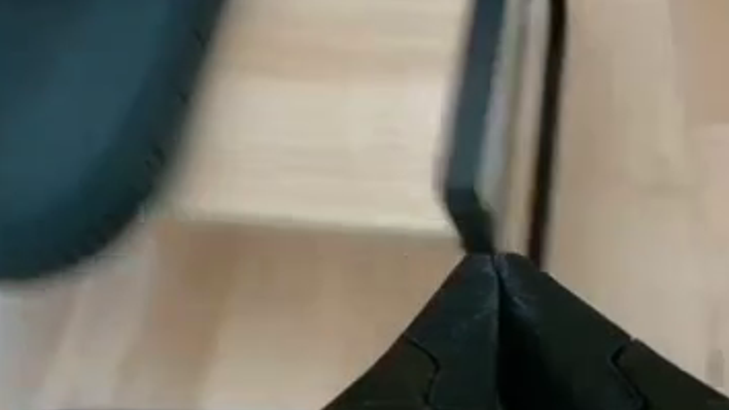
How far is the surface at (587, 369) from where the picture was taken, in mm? Around 67 millimeters.
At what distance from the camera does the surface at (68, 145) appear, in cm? Around 19.6 centimeters.
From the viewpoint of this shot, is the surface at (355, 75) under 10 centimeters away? No.
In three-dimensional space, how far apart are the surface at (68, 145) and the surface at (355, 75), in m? Around 0.087 meters.
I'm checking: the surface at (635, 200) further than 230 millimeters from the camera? Yes.
